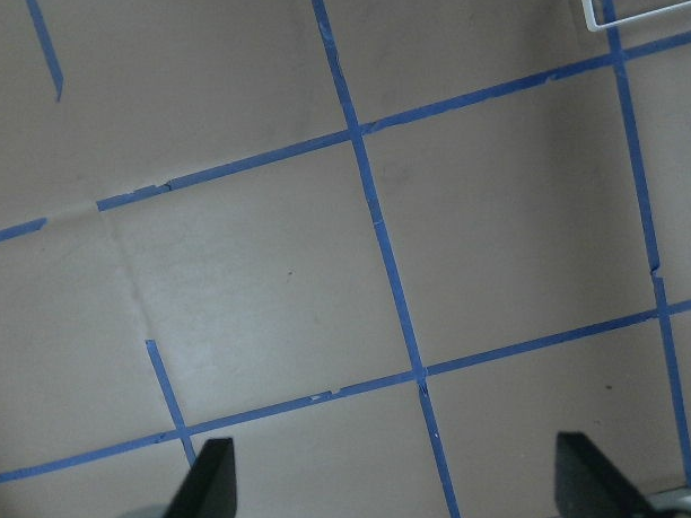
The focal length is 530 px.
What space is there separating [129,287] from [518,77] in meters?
0.409

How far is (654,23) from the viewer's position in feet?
1.463

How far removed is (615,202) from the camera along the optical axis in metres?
0.476

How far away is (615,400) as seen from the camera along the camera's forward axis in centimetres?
51.2

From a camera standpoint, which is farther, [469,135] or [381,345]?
[381,345]

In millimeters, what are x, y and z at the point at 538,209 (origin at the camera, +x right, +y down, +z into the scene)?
(177, -46, 480)

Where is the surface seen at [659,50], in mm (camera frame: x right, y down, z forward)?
(273, -182, 450)

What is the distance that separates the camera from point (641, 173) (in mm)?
470

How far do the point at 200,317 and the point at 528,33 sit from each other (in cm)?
39.6

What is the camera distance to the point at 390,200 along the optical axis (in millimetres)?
483

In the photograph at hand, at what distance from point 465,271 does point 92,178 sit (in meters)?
0.359

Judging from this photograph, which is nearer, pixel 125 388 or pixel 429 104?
pixel 429 104

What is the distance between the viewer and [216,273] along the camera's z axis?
0.503 m

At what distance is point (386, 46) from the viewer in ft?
1.504

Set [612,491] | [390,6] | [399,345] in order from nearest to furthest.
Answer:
1. [612,491]
2. [390,6]
3. [399,345]

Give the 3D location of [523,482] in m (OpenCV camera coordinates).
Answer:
(0.181, 0.228, 0.532)

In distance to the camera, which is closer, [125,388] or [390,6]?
[390,6]

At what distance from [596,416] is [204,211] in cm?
43.0

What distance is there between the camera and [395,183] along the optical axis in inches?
18.91

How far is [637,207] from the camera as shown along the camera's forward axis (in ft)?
1.562

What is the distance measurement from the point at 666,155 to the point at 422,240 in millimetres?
231

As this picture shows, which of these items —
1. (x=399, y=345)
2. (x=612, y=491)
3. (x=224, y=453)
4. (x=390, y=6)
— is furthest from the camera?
(x=399, y=345)

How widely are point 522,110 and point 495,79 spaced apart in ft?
0.119
